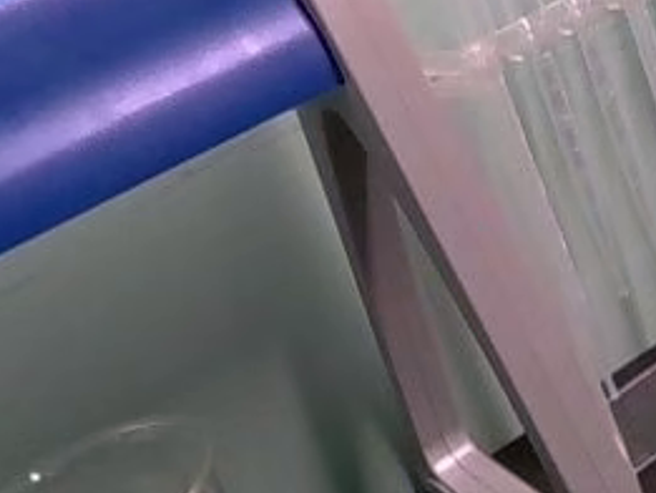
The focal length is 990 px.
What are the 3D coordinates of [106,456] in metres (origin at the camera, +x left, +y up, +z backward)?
(0.081, -0.076, -0.377)

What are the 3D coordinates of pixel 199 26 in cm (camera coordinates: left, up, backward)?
(3.7, 6.4, -28.3)

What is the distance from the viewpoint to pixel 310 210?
474mm

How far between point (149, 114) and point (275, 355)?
0.223 metres

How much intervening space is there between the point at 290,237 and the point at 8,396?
142 mm

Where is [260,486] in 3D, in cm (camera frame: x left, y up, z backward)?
(3.2, -11.3, -49.0)

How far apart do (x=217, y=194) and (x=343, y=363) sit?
0.106m

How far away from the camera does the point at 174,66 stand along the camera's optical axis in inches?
11.06

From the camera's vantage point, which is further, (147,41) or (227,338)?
(227,338)

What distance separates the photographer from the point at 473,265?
12.40 inches

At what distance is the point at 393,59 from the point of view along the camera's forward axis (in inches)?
11.70

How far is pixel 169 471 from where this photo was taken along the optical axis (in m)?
0.351

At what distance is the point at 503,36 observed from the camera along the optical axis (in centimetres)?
46.8

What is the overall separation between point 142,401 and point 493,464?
6.33 inches

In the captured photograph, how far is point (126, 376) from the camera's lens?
45.8 centimetres

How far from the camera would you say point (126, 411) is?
46.1cm

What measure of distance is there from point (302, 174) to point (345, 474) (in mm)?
151

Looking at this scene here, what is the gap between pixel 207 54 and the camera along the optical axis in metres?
0.284

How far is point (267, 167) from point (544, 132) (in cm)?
14.5
